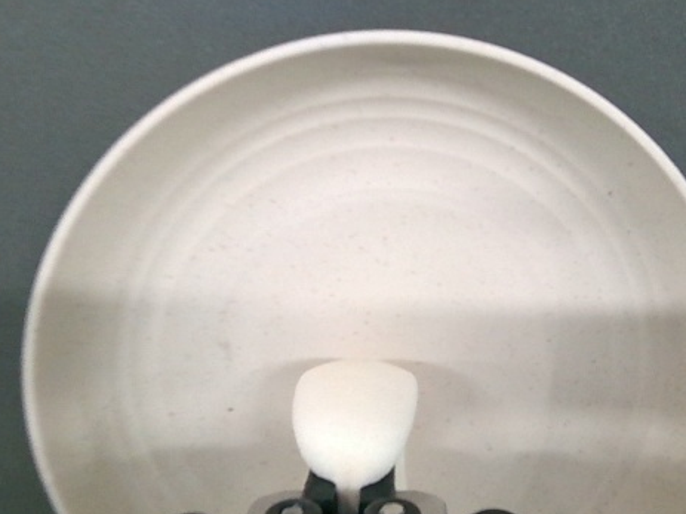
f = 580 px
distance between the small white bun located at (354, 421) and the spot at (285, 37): 0.109 meters
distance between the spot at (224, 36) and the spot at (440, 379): 0.121 meters
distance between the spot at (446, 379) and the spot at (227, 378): 0.068 meters
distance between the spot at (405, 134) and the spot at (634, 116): 0.069 meters
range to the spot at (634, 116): 0.164 meters
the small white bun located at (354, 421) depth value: 0.149 meters
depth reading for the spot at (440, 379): 0.178 meters
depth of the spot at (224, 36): 0.169 meters
